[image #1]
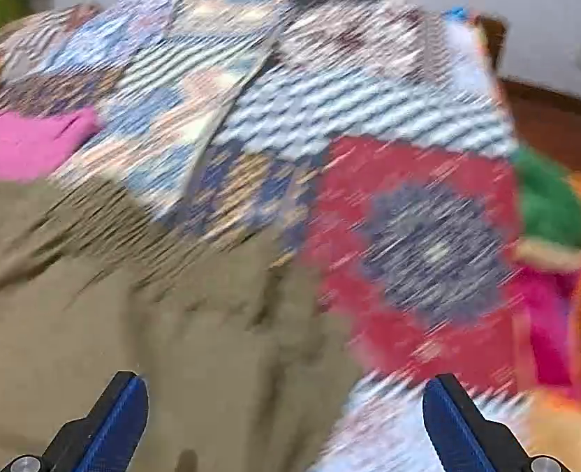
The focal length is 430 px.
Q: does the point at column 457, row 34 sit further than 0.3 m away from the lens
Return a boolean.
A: true
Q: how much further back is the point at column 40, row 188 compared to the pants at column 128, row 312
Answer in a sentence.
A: The point at column 40, row 188 is farther by 0.076 m.
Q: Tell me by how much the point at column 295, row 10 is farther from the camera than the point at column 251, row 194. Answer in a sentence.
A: The point at column 295, row 10 is 0.252 m farther back.
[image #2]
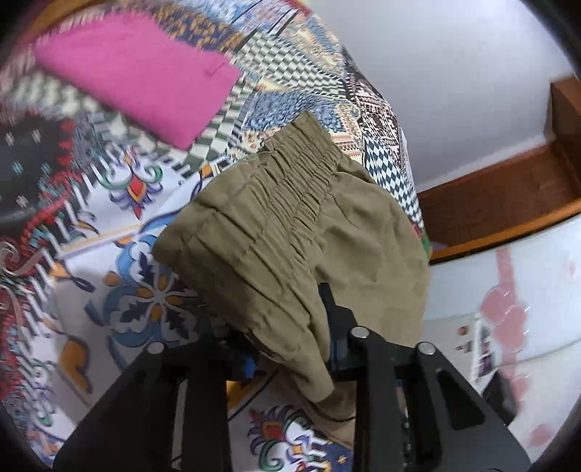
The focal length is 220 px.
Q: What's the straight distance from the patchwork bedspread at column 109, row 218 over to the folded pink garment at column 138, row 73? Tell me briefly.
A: Roughly 0.137 m in a straight line.
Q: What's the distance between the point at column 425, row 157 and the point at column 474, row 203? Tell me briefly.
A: Close to 0.645 m.
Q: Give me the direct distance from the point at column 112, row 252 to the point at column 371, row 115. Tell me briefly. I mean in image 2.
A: 0.481 m or so.
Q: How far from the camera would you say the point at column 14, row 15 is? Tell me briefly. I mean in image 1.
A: Roughly 1.350 m from the viewpoint.
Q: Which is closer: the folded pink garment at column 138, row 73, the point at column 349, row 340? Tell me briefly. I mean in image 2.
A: The point at column 349, row 340, it seems.
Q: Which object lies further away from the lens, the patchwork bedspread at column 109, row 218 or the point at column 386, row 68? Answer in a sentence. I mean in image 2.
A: The point at column 386, row 68 is the farther one.
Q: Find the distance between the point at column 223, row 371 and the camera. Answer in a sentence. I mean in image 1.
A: It's about 0.218 m away.
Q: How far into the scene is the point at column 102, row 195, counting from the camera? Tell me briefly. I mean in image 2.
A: Depth: 0.095 m.
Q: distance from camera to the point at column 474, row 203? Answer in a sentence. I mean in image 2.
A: It's 1.536 m away.
